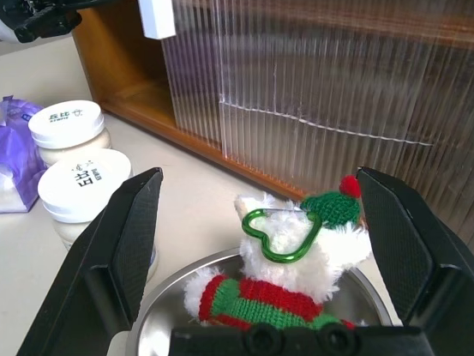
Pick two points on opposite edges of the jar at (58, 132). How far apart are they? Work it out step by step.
True size ≈ 5.1 cm
Edge pixels: (34, 140), (103, 120)
Apparent size = √((103 − 34)² + (140 − 120)²) = 72 px
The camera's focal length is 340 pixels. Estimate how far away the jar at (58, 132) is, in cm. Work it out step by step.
Distance from the camera = focal length × true size / apparent size = 340 × 5.1 / 72 = 24.1 cm
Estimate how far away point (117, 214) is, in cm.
8.0
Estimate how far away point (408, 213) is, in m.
0.078
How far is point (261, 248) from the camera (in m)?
0.157
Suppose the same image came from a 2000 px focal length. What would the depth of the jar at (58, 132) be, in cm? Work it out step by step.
Distance from the camera = focal length × true size / apparent size = 2000 × 5.1 / 72 = 141.7 cm
